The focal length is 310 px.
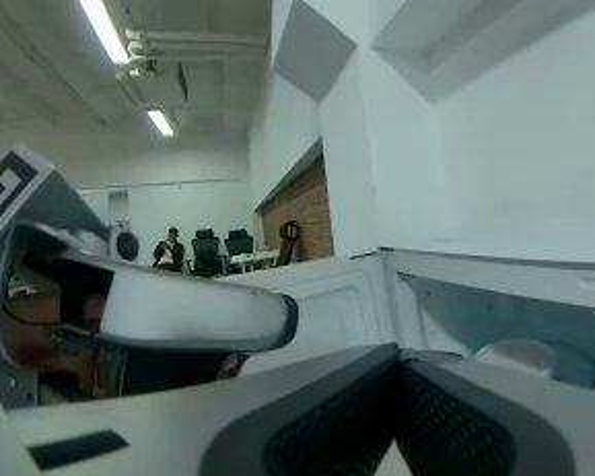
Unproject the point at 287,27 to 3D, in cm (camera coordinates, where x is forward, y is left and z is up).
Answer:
(73.4, 5.7, 54.8)

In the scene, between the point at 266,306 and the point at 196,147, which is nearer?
the point at 266,306

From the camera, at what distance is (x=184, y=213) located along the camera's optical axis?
5.429 meters

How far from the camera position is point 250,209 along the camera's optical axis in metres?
5.469

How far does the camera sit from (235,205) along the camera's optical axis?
214.54 inches

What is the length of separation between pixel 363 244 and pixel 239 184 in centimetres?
490.6

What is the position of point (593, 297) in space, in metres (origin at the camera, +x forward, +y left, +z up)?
(0.131, -0.171, -0.044)

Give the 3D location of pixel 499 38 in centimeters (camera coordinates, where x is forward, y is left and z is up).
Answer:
(41.3, -35.0, 36.9)

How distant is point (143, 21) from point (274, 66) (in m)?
2.670

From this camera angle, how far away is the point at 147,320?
0.110 metres

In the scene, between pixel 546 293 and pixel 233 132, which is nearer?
pixel 546 293

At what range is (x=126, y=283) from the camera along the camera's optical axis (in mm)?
112

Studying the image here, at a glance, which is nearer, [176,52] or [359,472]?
[359,472]

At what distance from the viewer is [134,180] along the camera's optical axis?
5360 millimetres

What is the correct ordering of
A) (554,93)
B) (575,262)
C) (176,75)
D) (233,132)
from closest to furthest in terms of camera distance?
(575,262)
(554,93)
(176,75)
(233,132)

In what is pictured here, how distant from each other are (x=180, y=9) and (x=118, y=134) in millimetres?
3467

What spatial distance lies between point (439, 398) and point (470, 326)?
43.6cm

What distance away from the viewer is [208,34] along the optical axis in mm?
2549

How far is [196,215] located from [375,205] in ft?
16.904

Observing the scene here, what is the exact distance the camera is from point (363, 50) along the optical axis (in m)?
0.628

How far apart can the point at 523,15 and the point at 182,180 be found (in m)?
5.594

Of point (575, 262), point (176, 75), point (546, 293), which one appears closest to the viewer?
point (575, 262)

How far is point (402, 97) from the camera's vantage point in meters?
0.640
